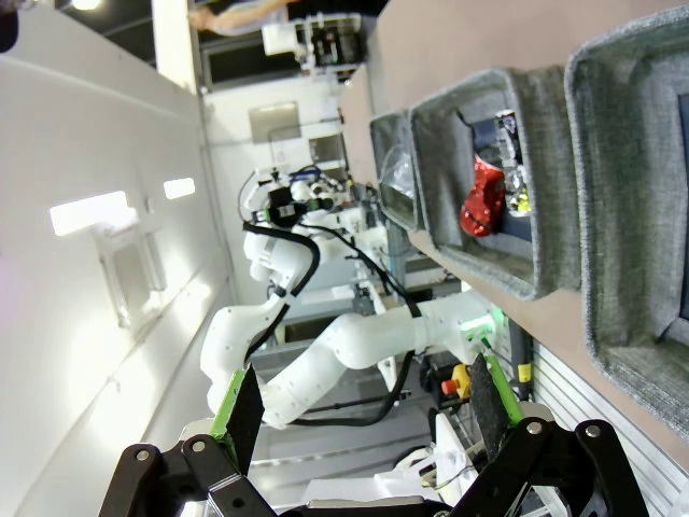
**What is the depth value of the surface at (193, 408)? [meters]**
About 3.242 meters

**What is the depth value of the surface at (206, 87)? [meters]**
About 5.116 meters

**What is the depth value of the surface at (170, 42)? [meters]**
About 4.560 meters

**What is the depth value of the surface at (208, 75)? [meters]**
About 5.095 meters

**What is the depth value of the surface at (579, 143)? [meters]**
About 0.213 meters

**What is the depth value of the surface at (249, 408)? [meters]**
About 0.126 meters

